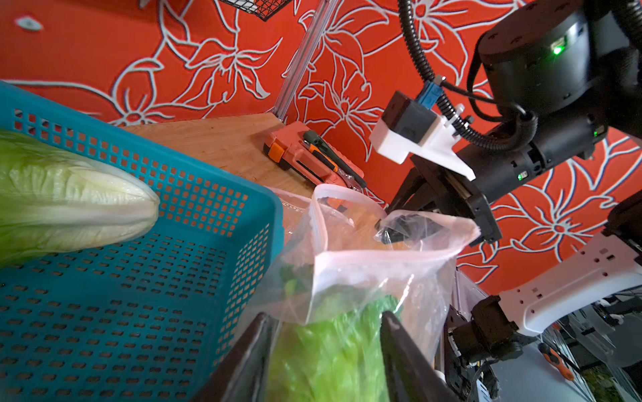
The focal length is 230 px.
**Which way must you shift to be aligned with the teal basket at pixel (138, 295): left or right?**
left

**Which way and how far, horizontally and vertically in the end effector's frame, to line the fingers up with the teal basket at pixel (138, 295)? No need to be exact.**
8 in to the left and 5 in down

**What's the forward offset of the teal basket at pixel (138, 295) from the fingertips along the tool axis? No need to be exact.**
5 in

